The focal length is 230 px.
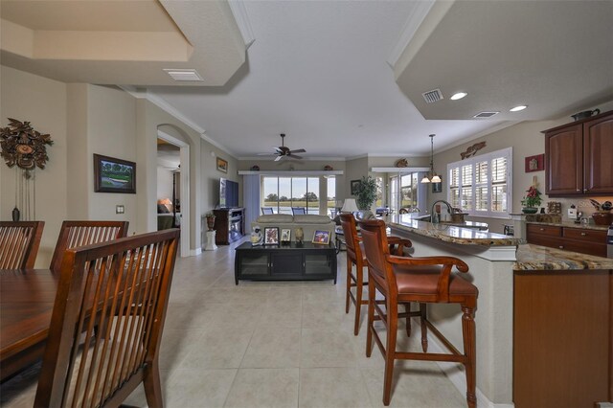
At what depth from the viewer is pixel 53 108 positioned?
260 cm

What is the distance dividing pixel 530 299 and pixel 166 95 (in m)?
4.51

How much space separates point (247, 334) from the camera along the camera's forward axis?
2.03 metres

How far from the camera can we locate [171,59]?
2209 millimetres

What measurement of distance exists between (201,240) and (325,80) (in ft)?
14.0

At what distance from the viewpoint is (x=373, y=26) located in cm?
201

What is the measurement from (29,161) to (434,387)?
13.7 feet

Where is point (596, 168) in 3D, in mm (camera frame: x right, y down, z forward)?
(3435, -426, 2707)

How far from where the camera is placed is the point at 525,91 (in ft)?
8.15

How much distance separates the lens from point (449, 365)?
159cm

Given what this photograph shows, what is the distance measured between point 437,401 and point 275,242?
2.47 m

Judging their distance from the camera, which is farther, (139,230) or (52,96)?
(139,230)

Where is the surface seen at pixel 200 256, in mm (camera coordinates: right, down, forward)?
(-2242, 1106, 4836)

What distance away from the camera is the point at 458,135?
18.0 feet

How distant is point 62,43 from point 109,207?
1.76m

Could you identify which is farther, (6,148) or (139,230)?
(139,230)

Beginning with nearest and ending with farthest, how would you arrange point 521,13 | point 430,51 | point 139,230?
point 521,13 < point 430,51 < point 139,230

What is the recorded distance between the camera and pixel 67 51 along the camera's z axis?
2.20 metres

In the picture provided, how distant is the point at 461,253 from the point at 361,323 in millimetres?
1195

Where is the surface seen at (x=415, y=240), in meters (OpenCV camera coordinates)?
(1.05, 0.35, 2.20)

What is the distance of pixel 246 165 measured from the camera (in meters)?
8.21

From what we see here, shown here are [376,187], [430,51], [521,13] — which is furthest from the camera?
[376,187]

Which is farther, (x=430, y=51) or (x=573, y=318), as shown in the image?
(x=430, y=51)
